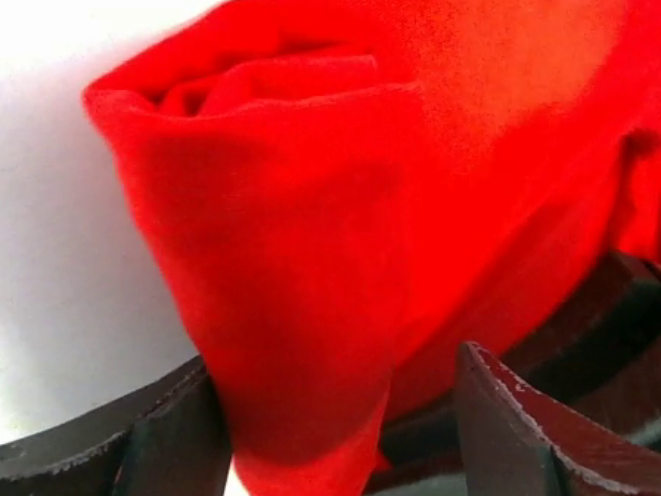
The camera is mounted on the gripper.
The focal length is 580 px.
The camera's distance to the point at (611, 8) is greater than its distance to the roll seen at (343, 148) by 2.8cm.
The Euclidean distance from the point at (22, 180) to the roll seen at (343, 148) measures 5.8cm.
Seen from the camera, the point at (348, 264) lies at a depth of 12.7cm.
Along the camera's viewing axis, the point at (22, 180) is 10.6cm out.
Of the point at (192, 191) and the point at (384, 307), the camera is farther from the point at (384, 307).
The depth of the point at (37, 399) is 12.5cm.
The point at (348, 264) and the point at (74, 298) are 5.7cm apart.
The distance from the point at (384, 307) to the point at (192, 191) is 5.5cm.
